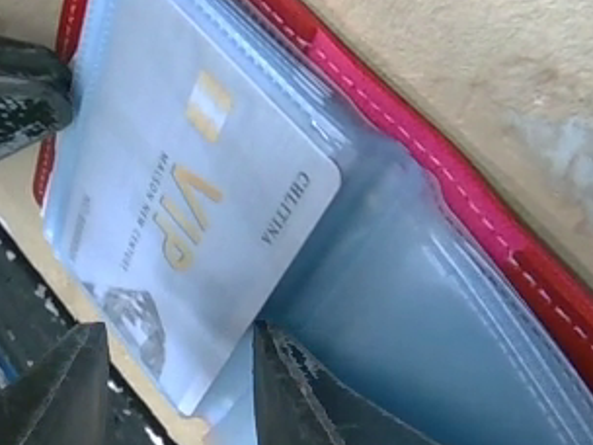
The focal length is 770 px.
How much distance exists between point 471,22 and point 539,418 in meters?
0.053

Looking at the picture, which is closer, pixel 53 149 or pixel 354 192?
pixel 354 192

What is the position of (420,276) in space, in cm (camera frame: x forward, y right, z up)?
(11.3, 1.7, -0.8)

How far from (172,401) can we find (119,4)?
3.49 inches

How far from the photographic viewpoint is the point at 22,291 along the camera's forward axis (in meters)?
0.245

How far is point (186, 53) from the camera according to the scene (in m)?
0.128

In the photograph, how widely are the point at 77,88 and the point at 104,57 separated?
0.049 feet

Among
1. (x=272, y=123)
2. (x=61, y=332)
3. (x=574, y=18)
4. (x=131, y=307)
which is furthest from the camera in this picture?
(x=61, y=332)

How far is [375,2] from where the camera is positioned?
0.114 m

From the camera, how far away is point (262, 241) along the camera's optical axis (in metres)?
0.130

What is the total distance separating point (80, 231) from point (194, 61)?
0.211 ft

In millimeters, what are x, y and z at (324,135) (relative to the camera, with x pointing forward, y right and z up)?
(115, 4, 13)

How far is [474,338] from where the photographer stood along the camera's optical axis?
11.0 cm

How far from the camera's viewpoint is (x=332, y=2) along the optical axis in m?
0.119

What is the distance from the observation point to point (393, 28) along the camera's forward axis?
0.113m

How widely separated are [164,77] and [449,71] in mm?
50

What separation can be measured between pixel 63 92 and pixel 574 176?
0.100 meters

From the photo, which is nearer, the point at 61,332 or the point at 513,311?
the point at 513,311

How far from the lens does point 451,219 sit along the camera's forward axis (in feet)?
0.366

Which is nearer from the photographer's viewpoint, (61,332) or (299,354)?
(299,354)

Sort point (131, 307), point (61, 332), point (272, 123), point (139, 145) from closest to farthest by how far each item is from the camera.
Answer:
1. point (272, 123)
2. point (139, 145)
3. point (131, 307)
4. point (61, 332)

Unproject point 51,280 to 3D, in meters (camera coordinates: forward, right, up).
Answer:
(0.230, -0.076, -0.018)

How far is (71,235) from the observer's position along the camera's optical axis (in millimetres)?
178
